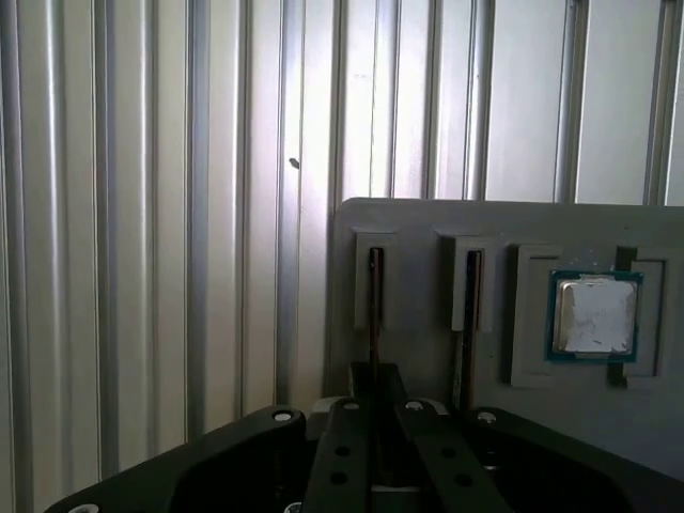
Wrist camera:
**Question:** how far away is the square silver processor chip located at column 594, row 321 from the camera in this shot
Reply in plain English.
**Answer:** About 16.6 cm.

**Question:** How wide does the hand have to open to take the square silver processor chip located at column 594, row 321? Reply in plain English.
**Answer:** It measures about 3.2 cm.

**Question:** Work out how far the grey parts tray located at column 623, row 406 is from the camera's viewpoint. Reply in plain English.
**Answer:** Its depth is about 18.1 cm.

